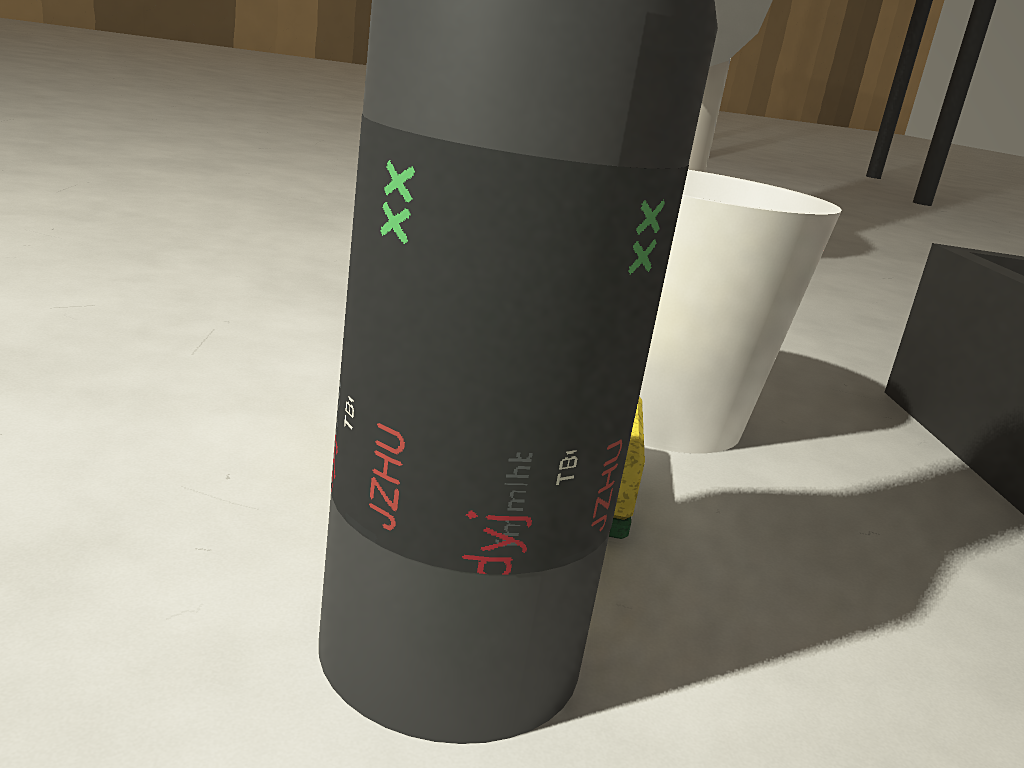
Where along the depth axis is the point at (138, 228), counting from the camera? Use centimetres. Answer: Judging by eye, the point at (138, 228) is 51.6 cm from the camera.
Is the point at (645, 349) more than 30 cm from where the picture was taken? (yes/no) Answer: no
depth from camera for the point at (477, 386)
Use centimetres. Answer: The point at (477, 386) is at a depth of 14.8 cm.
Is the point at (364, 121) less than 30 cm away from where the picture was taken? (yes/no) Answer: yes
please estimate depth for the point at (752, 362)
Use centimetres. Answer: Relative to the camera, the point at (752, 362) sits at a depth of 31.4 cm.
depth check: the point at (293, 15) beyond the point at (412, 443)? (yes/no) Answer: yes
